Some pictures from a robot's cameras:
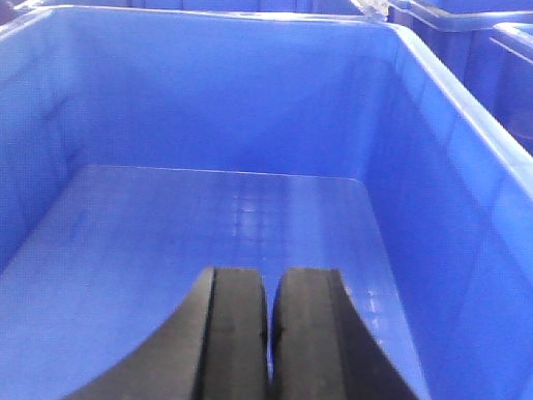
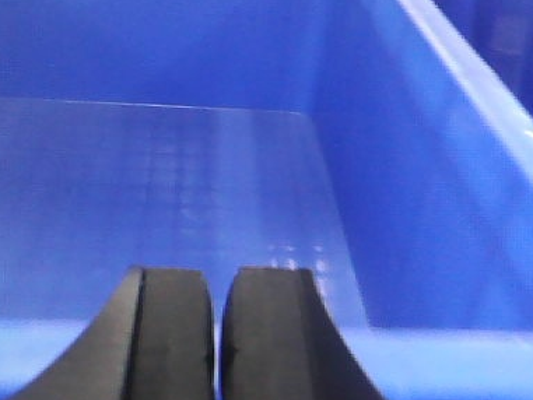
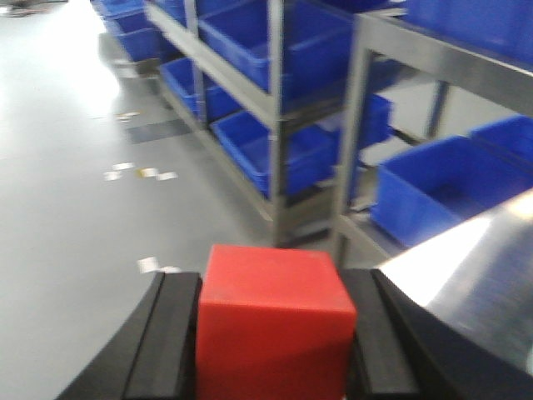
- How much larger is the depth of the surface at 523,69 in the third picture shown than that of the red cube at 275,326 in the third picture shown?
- 52.6 cm
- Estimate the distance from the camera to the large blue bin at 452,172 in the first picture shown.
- 29.6 cm
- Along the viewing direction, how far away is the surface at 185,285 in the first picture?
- 38.4 cm
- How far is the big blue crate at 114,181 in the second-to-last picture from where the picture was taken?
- 45.7 cm
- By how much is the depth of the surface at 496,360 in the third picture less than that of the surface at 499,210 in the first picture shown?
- 16.6 cm
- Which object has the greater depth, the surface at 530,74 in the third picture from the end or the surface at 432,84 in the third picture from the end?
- The surface at 530,74 in the third picture from the end
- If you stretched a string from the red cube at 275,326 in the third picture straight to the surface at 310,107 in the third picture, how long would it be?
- 123.1 cm
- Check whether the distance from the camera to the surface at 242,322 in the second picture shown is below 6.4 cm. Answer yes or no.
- No
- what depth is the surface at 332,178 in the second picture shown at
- 47.3 cm
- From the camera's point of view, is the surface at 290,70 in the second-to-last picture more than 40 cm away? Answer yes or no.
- Yes
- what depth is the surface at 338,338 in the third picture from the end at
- 8.8 cm
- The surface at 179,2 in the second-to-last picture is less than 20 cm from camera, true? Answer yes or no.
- No
